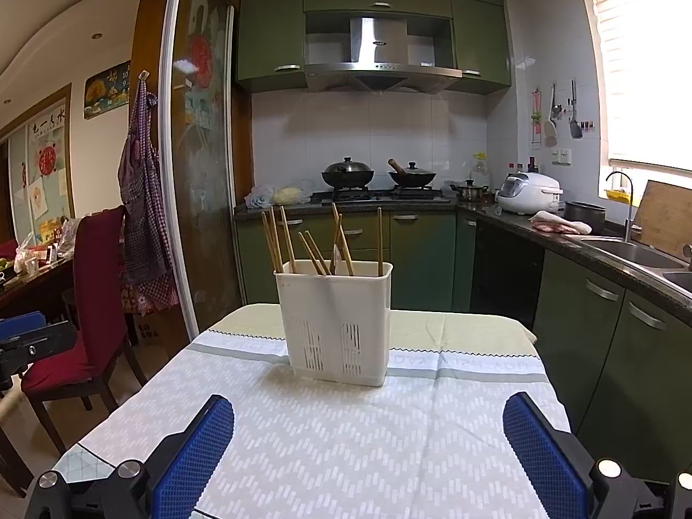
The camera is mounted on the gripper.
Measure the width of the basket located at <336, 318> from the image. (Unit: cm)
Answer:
13.8 cm
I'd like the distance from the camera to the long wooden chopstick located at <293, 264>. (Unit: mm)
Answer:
442 mm
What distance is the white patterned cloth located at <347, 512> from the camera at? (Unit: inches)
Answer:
10.3 in
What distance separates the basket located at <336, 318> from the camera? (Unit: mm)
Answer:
405 mm
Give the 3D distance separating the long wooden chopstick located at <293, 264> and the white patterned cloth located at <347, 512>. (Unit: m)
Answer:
0.315 m
